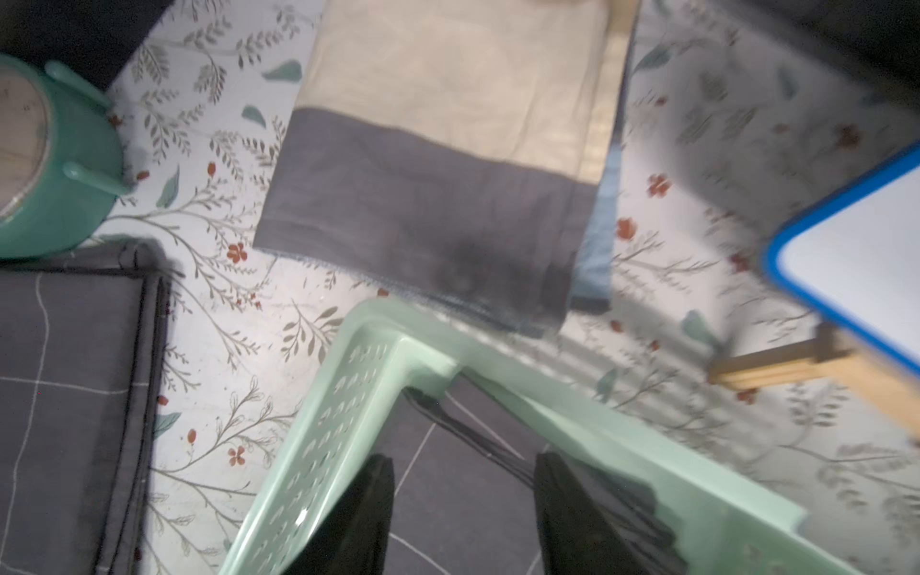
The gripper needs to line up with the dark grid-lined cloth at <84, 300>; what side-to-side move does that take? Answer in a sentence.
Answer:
Measured left/right from the fingertips, the dark grid-lined cloth at <84, 300> sits 23.7 cm to the left.
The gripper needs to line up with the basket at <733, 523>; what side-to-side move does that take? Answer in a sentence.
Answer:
Measured left/right from the fingertips, the basket sits 17.0 cm to the right.
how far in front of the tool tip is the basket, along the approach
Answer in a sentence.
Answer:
Along the gripper's pointing direction, the basket lies ahead of the fingertips by 5.3 cm.
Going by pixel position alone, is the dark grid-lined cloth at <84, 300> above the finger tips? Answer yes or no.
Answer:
Yes.
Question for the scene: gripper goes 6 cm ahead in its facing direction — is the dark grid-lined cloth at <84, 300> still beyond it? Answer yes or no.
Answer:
yes
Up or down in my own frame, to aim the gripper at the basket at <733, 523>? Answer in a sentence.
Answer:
For pointing at the basket at <733, 523>, the required vertical shift in the gripper frame is down.
